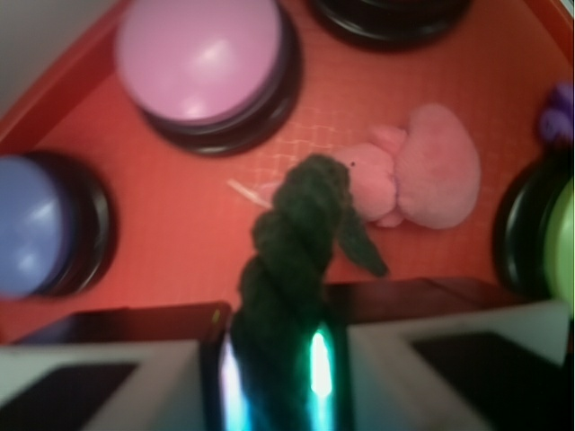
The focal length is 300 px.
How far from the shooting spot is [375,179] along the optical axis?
117 millimetres

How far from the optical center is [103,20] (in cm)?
15.1

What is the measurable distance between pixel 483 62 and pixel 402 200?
0.300 ft

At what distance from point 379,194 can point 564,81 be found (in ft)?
0.41

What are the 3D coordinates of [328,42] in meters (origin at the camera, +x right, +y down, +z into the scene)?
(0.028, -0.090, 0.147)

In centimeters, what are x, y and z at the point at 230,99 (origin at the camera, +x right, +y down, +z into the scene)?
(-1.8, -5.1, 12.4)

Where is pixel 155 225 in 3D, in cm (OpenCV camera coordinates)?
(-6.5, 0.3, 16.4)

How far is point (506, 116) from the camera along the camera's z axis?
0.14 metres

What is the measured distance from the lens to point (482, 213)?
0.14m

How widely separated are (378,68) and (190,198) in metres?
0.12

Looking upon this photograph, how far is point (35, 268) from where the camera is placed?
139mm

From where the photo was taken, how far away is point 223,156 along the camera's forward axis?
0.512 ft

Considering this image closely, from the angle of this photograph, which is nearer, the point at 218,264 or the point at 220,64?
the point at 220,64

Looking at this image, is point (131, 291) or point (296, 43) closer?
point (296, 43)

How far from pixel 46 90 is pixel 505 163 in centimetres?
24.9

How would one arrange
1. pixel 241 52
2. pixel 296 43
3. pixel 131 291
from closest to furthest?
pixel 241 52, pixel 296 43, pixel 131 291

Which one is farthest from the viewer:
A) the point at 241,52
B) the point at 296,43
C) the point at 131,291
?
the point at 131,291

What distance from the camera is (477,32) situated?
0.14m

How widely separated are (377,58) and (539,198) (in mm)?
97

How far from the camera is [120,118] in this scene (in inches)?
6.48

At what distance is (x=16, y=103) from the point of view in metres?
0.16

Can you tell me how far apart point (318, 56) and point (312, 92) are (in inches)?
0.74
